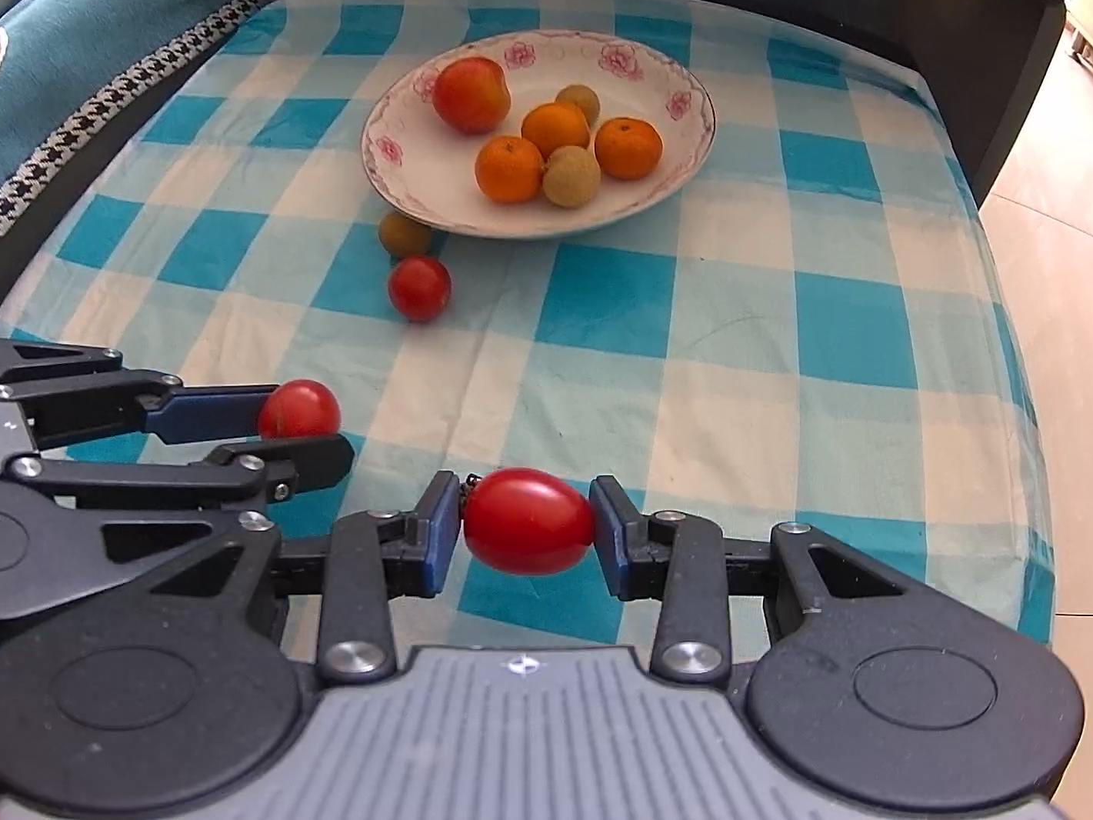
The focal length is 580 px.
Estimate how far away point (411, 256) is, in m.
0.25
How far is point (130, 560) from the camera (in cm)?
9.0
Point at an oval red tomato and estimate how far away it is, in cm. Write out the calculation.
Location: (421, 287)
Edges: (397, 265), (442, 310)
Span in pixels = √((442 − 397)² + (310 − 265)²) = 64 px
Real span ≈ 2.8 cm
Depth = focal length × real span ÷ span in pixels = 580 × 2.8 ÷ 64 = 25.4 cm
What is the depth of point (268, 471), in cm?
14.4
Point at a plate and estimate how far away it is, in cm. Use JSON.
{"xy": [421, 165], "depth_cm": 29.3}
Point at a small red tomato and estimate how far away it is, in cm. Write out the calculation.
Location: (527, 523)
Edges: (528, 468), (528, 575)
Span in pixels = 575 − 468 = 107 px
Real span ≈ 2.5 cm
Depth = focal length × real span ÷ span in pixels = 580 × 2.5 ÷ 107 = 13.6 cm
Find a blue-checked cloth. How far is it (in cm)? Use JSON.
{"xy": [792, 338], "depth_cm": 22.3}
